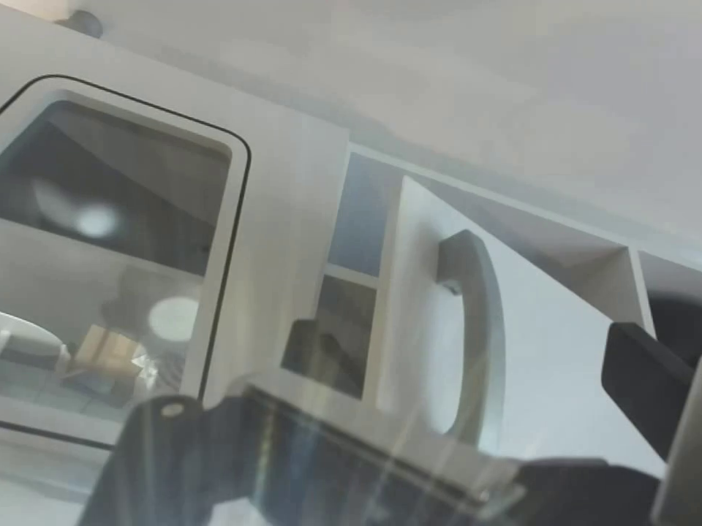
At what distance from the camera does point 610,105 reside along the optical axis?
1.305ft

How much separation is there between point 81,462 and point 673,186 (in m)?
0.47

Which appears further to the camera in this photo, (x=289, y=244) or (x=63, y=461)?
(x=289, y=244)

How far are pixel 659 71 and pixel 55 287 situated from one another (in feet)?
1.40

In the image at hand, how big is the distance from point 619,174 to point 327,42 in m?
0.26

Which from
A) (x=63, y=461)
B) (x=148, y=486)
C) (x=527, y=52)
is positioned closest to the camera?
(x=148, y=486)

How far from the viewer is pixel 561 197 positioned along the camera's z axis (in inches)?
18.34

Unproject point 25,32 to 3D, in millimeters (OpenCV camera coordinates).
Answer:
(-205, -146, 345)

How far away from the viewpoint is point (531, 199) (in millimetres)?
471

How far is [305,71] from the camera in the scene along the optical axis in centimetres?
41.7

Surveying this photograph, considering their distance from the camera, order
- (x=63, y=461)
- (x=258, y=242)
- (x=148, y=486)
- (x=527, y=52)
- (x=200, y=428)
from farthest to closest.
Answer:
(x=527, y=52) > (x=258, y=242) > (x=63, y=461) > (x=200, y=428) > (x=148, y=486)

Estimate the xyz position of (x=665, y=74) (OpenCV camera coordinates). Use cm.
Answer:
(22.2, -13.3, 37.5)

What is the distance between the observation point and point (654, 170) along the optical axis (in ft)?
1.43

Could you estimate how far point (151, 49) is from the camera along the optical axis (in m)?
0.42

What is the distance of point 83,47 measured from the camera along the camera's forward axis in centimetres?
35.2

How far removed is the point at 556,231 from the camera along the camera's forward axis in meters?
0.43

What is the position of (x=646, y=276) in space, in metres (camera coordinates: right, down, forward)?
(0.254, 0.012, 0.455)

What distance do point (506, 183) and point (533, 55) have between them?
115 millimetres

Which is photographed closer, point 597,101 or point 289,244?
point 289,244

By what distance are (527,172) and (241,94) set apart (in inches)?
9.49

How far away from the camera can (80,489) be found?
0.672 feet

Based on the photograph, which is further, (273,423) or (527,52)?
(527,52)
